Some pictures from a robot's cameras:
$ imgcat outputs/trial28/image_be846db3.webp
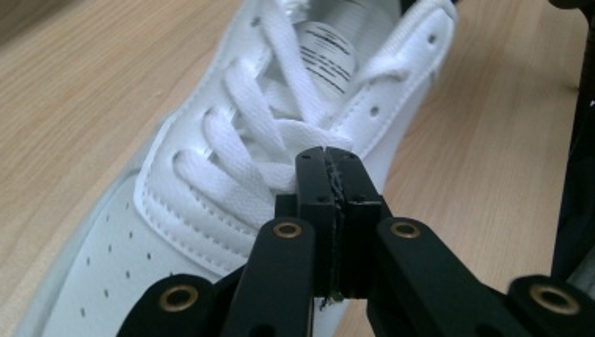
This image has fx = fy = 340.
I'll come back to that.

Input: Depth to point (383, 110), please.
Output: About 12.2 cm.
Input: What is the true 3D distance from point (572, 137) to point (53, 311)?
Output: Looks like 36.9 cm.
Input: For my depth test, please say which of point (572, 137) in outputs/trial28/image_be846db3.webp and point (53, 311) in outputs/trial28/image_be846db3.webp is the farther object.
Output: Point (572, 137) in outputs/trial28/image_be846db3.webp, I'd say.
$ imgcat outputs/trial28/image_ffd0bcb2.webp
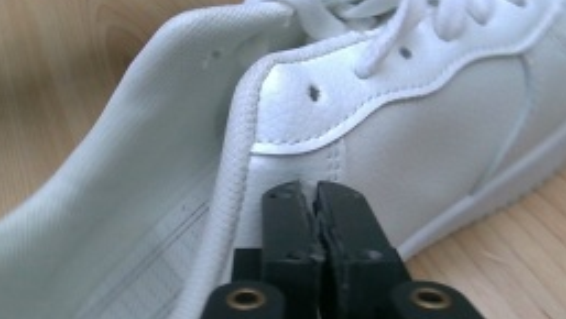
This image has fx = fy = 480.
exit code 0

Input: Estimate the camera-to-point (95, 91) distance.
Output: It's roughly 27.5 cm from the lens.
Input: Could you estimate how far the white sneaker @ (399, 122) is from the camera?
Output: Roughly 13.9 cm from the viewpoint.
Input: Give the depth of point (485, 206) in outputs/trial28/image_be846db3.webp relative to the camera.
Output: Depth: 22.3 cm.
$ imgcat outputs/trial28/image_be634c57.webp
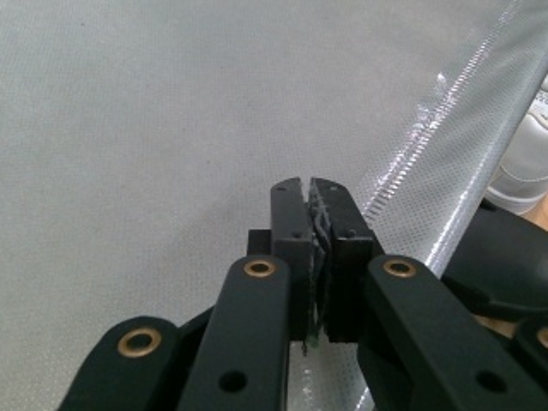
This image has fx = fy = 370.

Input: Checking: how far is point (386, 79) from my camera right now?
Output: It's 19.2 cm away.
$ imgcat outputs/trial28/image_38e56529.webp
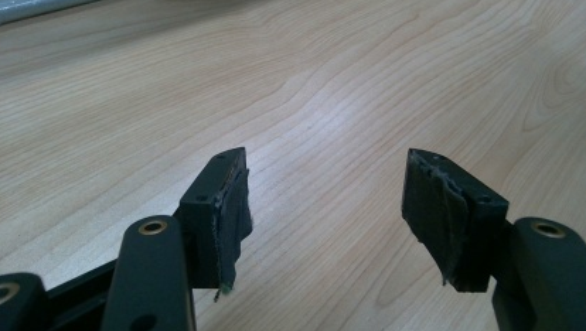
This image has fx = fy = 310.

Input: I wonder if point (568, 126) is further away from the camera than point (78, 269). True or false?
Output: true
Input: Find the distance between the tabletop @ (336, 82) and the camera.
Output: The tabletop @ (336, 82) sits about 20.8 cm away.
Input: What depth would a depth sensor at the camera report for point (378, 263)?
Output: Roughly 15.7 cm from the viewpoint.
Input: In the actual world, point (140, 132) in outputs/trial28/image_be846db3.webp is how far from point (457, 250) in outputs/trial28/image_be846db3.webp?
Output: Just about 18.9 cm.
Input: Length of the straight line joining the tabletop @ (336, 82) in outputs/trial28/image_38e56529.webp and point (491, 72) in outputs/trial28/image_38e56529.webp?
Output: My estimate is 14.9 cm.
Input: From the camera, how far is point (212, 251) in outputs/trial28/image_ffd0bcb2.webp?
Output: It's about 12.1 cm away.
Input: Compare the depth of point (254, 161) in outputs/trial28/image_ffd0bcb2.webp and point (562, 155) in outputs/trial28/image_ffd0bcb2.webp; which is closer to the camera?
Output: It looks like point (254, 161) in outputs/trial28/image_ffd0bcb2.webp is nearer.
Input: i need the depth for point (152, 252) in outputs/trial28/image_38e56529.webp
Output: I'd say 6.2 cm.
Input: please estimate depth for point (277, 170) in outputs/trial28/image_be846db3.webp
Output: The camera is 10.2 cm from point (277, 170) in outputs/trial28/image_be846db3.webp.
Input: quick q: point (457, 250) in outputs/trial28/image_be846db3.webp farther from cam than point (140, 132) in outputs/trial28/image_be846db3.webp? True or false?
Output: true
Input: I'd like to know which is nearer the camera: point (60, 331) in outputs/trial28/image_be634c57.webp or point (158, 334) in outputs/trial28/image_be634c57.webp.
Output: Point (158, 334) in outputs/trial28/image_be634c57.webp is closer to the camera.
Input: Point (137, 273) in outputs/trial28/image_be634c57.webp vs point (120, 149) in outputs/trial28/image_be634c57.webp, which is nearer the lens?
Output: That would be point (137, 273) in outputs/trial28/image_be634c57.webp.
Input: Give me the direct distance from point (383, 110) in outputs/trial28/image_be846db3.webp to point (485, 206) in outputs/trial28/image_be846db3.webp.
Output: Roughly 14.4 cm.
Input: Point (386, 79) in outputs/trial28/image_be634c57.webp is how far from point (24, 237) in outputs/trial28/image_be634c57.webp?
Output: About 18.1 cm.
